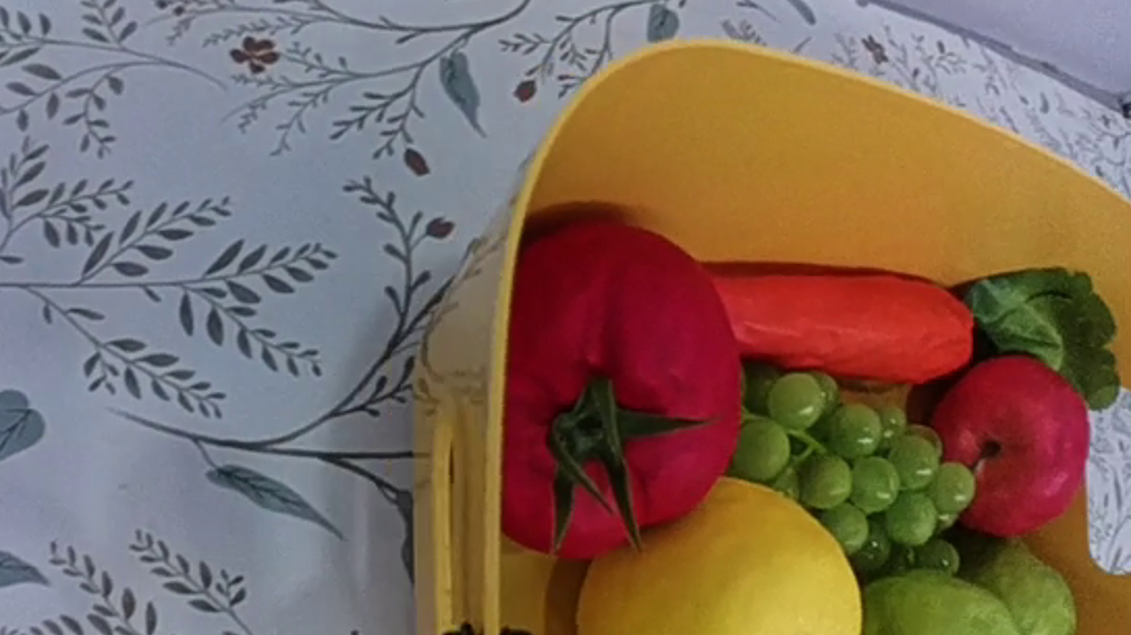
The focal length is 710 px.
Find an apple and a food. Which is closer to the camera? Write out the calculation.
Apple: pixel (1011, 422), depth: about 21.5 cm
Food: pixel (623, 393), depth: about 14.6 cm
Comparison: 14.6 < 21.5
Closer to the camera: food
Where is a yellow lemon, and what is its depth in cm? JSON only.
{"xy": [721, 631], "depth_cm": 14.1}
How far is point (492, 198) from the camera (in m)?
0.232
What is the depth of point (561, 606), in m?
0.194
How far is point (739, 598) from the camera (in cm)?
14.3
